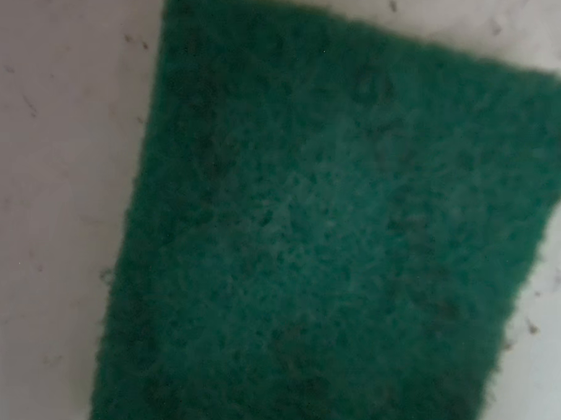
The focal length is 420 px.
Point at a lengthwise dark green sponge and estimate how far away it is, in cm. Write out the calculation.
Pixel: (360, 165)
Opposite edges: (115, 267), (489, 373)
Size in pixels = √((489 - 115)² + (373 - 267)²) = 389 px
Real size ≈ 7.0 cm
Distance from the camera = focal length × real size / size in pixels = 420 × 7.0 / 389 = 7.6 cm
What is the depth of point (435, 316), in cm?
7.3
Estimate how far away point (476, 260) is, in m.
0.07
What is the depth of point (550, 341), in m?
0.09
